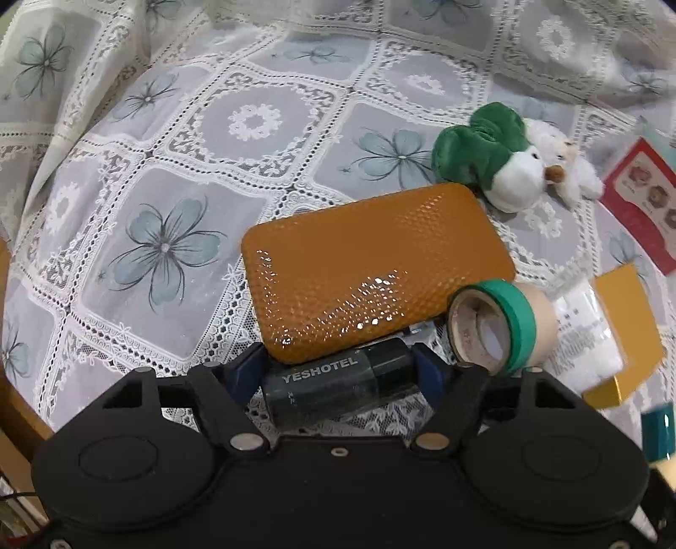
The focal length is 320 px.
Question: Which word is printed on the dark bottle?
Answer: YESHOTEL

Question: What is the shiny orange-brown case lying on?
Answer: A lacy patterned cloth

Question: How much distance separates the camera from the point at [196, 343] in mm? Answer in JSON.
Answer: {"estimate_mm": 150}

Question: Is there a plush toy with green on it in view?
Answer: Yes, there is.

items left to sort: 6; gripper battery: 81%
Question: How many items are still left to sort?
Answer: There are 6 items left to sort.

